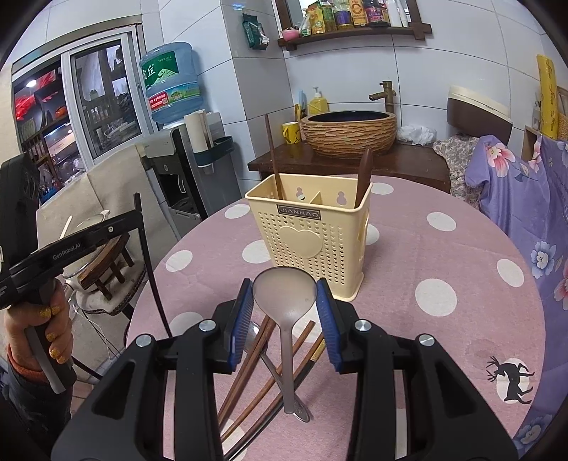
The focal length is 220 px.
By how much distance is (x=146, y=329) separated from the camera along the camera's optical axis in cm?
29.2

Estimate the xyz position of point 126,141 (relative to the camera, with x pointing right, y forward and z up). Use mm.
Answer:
(-828, 848, 457)

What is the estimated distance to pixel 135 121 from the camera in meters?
0.858

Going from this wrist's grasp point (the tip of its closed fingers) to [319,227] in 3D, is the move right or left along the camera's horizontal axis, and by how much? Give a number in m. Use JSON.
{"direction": "right", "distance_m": 0.035}

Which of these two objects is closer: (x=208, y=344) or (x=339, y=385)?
(x=208, y=344)

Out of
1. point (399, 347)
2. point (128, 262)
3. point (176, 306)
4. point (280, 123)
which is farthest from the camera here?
point (280, 123)

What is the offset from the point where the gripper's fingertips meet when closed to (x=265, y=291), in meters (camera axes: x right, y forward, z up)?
(-0.012, -0.010, 0.001)

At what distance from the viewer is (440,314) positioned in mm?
225

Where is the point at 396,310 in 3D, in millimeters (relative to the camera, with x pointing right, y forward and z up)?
(152, 253, -110)

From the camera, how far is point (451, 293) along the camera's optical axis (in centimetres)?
24.2

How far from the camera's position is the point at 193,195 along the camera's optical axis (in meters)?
0.899

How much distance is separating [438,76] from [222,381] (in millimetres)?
1215

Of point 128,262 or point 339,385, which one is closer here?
point 339,385

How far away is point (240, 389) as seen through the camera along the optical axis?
0.202 metres

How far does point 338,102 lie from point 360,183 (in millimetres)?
955

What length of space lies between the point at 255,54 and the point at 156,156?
66.8cm

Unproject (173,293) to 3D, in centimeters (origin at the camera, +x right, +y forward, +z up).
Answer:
(-20.8, 35.8, -12.0)

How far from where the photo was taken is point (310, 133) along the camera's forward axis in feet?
2.410

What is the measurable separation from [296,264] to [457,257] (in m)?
0.283

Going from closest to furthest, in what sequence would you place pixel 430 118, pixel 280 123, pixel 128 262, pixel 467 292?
pixel 467 292, pixel 128 262, pixel 430 118, pixel 280 123

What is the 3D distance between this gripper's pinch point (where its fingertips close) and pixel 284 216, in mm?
128

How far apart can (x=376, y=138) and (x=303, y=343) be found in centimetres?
66.4

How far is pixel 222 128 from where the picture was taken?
93.1 centimetres

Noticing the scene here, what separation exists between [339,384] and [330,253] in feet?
0.511

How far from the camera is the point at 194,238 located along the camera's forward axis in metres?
0.494

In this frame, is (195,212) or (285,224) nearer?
(285,224)

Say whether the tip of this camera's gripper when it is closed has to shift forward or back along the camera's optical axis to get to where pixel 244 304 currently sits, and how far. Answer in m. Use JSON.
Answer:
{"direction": "back", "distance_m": 0.037}
